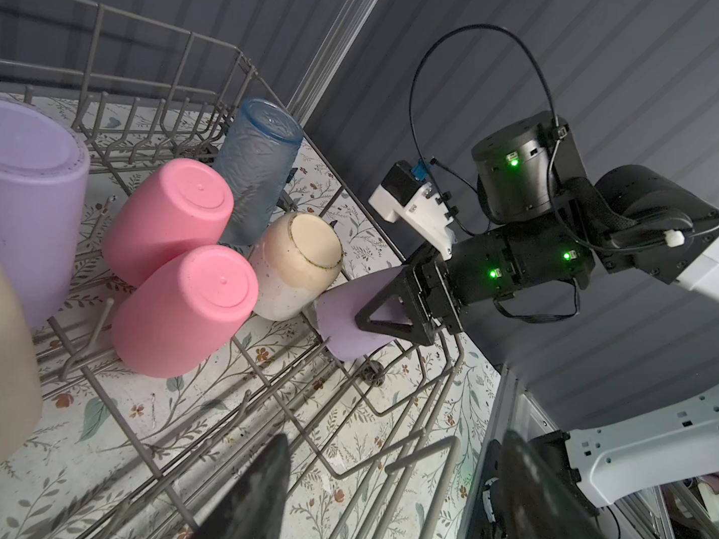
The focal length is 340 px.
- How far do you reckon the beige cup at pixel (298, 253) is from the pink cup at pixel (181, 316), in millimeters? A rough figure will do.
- 121 mm
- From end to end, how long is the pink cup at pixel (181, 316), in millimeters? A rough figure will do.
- 121 mm
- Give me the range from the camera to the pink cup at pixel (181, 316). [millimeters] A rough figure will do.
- 234 mm
